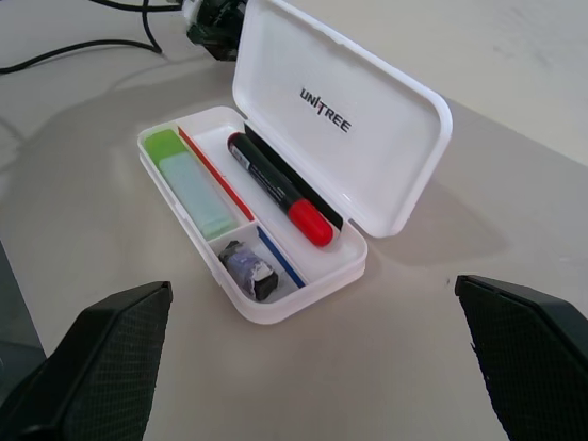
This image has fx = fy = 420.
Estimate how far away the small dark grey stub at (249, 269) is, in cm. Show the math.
Actual span ≈ 2.1 cm
Opposite edges: (235, 281), (262, 258)
Span in pixels = √((262 - 235)² + (281 - 258)²) = 35 px
Distance = focal length · actual span / span in pixels = 420 · 2.1 / 35 = 25.2 cm
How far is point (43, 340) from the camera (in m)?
0.239
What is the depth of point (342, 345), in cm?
23.9
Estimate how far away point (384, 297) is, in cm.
26.1
